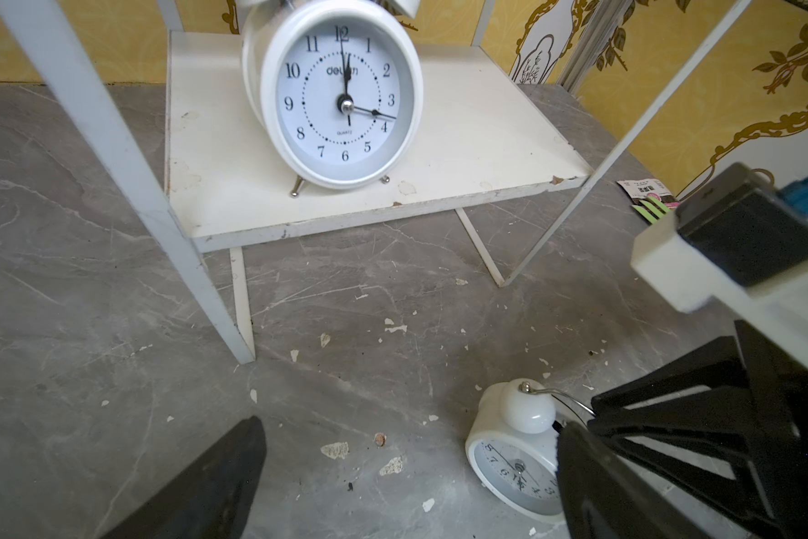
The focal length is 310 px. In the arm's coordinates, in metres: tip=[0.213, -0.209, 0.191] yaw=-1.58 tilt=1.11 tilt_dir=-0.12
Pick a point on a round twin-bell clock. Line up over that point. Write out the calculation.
Round twin-bell clock: pixel (332, 71)
Going straight down, the gripper lands at: (355, 475)
Error right in the picture ~ -0.038 m
Error up in the picture ~ 0.128 m
Picture right, in the arm's axes = (cos(yaw), sin(yaw)) = (cos(-1.58), sin(-1.58)) = (-0.009, -1.000)
Picture up, in the arm's axes = (-sin(yaw), cos(yaw)) = (1.000, -0.009)
Move = error right * picture right + error up * picture up = -0.038 * (-0.009, -1.000) + 0.128 * (1.000, -0.009) = (0.128, 0.037) m
Goal = tip + move = (0.213, -0.209) + (0.128, 0.037) = (0.341, -0.172) m
Length of the move = sqrt(0.128**2 + 0.037**2) = 0.133 m
Already lined up (within 0.02 m)? 0.133 >= 0.02, so no
